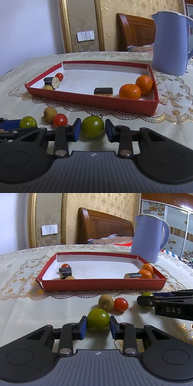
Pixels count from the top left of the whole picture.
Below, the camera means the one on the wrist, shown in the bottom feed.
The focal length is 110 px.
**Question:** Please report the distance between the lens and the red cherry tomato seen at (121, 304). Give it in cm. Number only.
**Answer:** 18.9

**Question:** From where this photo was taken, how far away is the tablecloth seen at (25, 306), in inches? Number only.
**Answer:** 7.3

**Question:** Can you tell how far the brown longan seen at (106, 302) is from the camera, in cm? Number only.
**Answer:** 18.6

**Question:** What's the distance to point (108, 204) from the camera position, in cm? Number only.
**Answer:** 141.9

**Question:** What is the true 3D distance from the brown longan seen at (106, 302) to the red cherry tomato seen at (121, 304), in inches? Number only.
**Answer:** 1.1

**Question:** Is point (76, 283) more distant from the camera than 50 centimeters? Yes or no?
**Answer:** no

